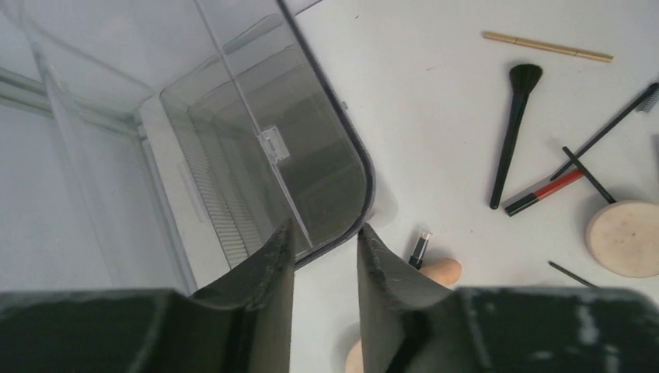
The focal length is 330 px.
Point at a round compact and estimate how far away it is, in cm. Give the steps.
Location: (623, 227)
Endpoints: (622, 202), (622, 275)
Size in the image = 275 - 202 = 73 px
Actual size ≈ 8.5 cm
Distance from the camera = focal length × actual size / size in the image = 330 × 8.5 / 73 = 38.4 cm
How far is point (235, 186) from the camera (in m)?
0.512
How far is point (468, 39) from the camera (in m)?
0.454
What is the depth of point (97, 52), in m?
0.450
